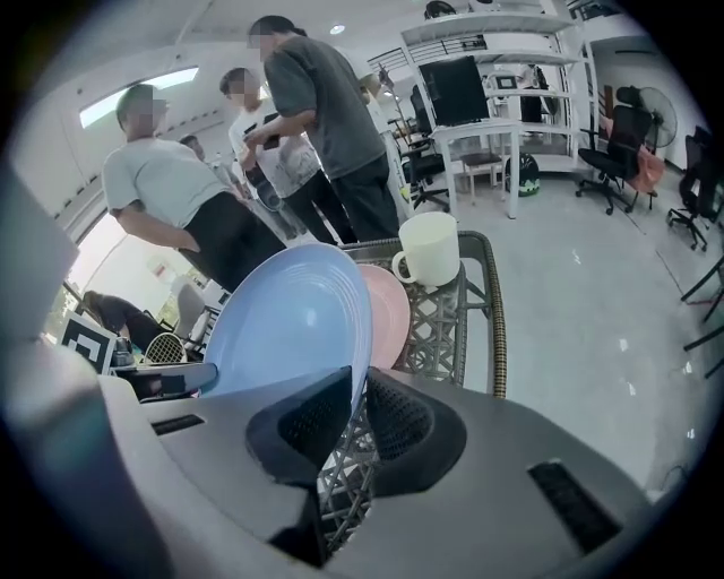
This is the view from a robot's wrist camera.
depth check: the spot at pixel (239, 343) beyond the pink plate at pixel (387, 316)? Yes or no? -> no
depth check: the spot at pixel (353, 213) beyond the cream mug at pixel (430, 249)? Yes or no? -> yes
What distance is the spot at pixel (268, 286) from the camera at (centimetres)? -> Close to 20.2 centimetres.
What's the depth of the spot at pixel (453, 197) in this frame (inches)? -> That's 45.8 inches.
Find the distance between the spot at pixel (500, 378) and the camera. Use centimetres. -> Around 14.8 centimetres.
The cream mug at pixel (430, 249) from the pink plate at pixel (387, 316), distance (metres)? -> Close to 0.113 metres.
